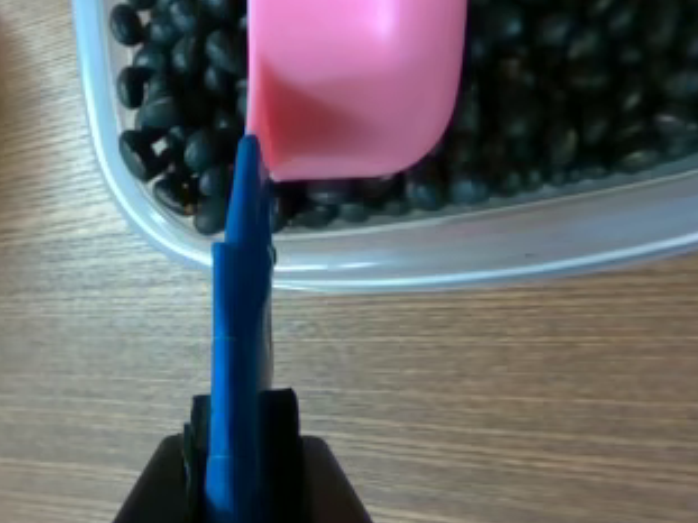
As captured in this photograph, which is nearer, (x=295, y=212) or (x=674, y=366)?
(x=295, y=212)

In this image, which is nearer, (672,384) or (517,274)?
(517,274)

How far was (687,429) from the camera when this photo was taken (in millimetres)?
191

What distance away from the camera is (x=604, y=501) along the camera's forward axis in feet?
0.652

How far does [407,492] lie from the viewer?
21.8cm

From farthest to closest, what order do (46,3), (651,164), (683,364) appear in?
(46,3) > (683,364) > (651,164)

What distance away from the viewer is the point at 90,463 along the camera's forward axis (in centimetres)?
26.0

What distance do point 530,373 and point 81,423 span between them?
158mm

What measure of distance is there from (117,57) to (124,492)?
0.163 m

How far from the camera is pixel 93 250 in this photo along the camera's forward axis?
0.252 metres

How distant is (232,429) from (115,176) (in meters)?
0.095

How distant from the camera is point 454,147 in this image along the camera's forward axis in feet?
0.522

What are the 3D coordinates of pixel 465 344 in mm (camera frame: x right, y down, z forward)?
(31, 22, 208)

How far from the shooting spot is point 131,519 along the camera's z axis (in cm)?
7.0

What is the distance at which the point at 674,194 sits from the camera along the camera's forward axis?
4.81 inches

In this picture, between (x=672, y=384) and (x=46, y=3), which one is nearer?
(x=672, y=384)

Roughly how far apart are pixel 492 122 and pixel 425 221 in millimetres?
34

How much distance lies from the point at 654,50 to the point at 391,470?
0.132 metres

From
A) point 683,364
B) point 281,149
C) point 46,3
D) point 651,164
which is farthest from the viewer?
point 46,3

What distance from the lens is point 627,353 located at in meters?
0.194

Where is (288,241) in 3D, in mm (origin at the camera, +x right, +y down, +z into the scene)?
(-13, -4, 152)

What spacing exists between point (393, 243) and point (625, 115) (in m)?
0.057

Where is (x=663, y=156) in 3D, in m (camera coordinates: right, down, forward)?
(0.061, -0.021, 0.151)
